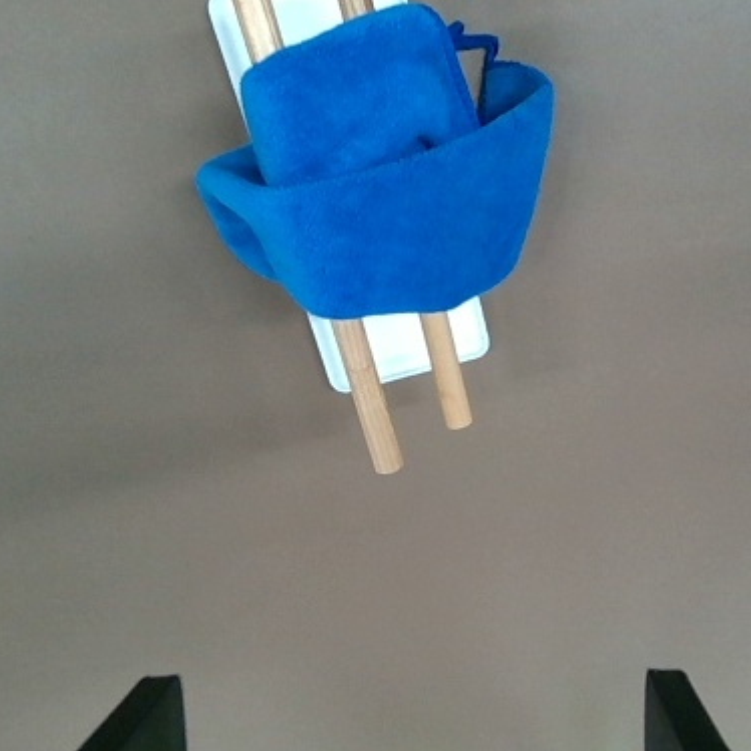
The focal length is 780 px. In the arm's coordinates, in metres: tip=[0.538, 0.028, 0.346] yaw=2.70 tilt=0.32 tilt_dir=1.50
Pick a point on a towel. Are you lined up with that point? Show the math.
Towel: at (374, 181)
Going straight down, the gripper lands at: (384, 284)
Offset right in the image ≈ -0.002 m
Offset up in the image ≈ 0.080 m
Image right, in the arm's axes = (cos(yaw), sin(yaw)) = (cos(2.70), sin(2.70)) = (-0.904, 0.427)
Image up, in the arm's axes = (-sin(yaw), cos(yaw)) = (-0.427, -0.904)
Move = offset right * image right + offset up * image up = -0.002 * (-0.904, 0.427) + 0.080 * (-0.427, -0.904) = (-0.032, -0.073) m
Goal = tip + move = (0.538, 0.028) + (-0.032, -0.073) = (0.506, -0.045) m
Distance to move = sqrt((-0.032)^2 + (-0.073)^2) = 0.080 m
Lined up (within 0.02 m)? 0.080 >= 0.02, so no
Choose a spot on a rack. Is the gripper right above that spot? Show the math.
Rack: at (362, 368)
Going straight down, the gripper lands at: (384, 284)
Offset right in the image ≈ -0.013 m
Offset up in the image ≈ -0.007 m
Image right, in the arm's axes = (cos(yaw), sin(yaw)) = (cos(2.70), sin(2.70)) = (-0.904, 0.427)
Image up, in the arm's axes = (-sin(yaw), cos(yaw)) = (-0.427, -0.904)
Move = offset right * image right + offset up * image up = -0.013 * (-0.904, 0.427) + (-0.007) * (-0.427, -0.904) = (0.015, 0.001) m
Goal = tip + move = (0.538, 0.028) + (0.015, 0.001) = (0.553, 0.029) m
Distance to move = sqrt(0.015^2 + 0.001^2) = 0.015 m
Lined up (within 0.02 m)? 0.015 < 0.02, so yes
